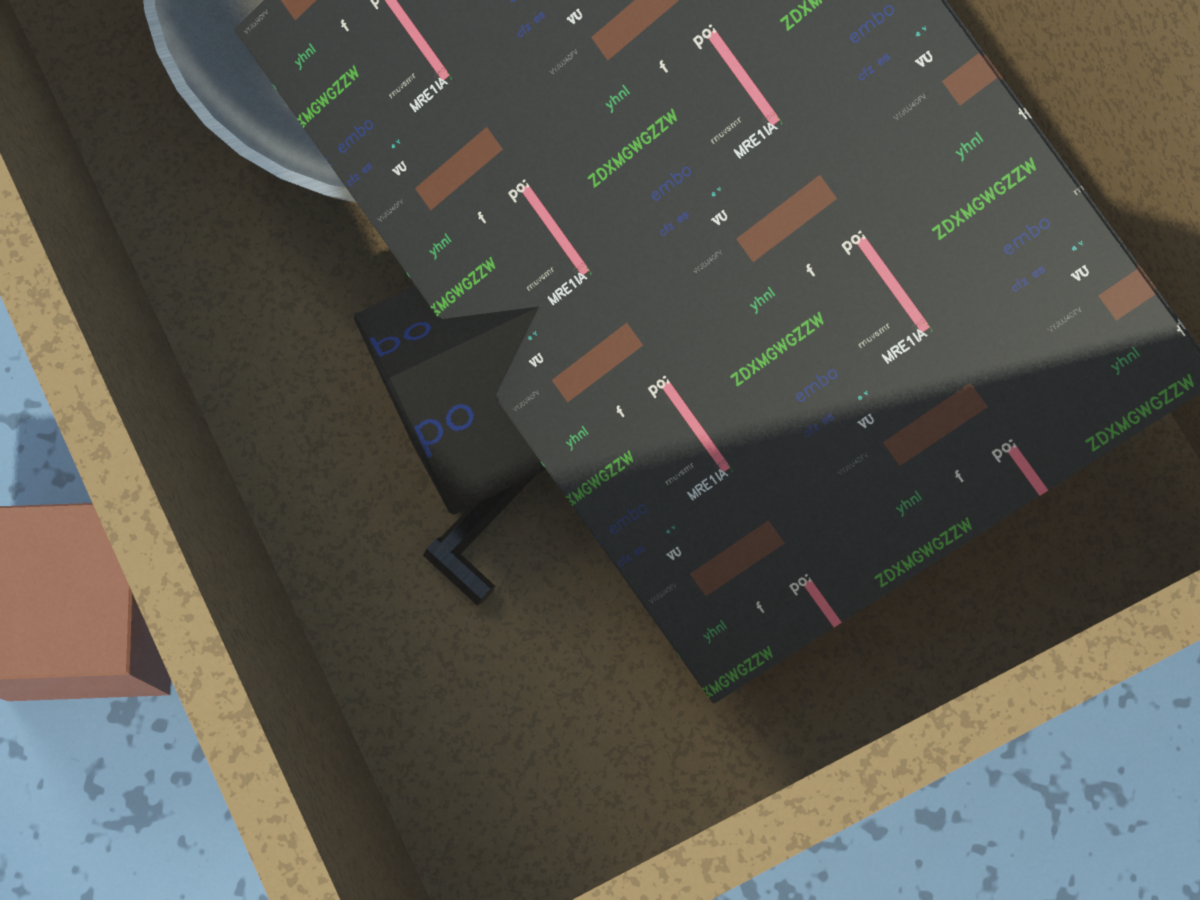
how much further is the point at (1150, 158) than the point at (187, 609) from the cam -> 13.0 cm behind.
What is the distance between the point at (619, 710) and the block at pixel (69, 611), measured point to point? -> It comes to 14.2 cm.
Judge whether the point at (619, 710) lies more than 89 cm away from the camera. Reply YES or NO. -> NO
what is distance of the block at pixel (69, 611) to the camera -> Close to 41.9 cm.
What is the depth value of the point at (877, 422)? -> I'd estimate 39.9 cm.
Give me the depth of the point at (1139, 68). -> The depth is 40.7 cm.
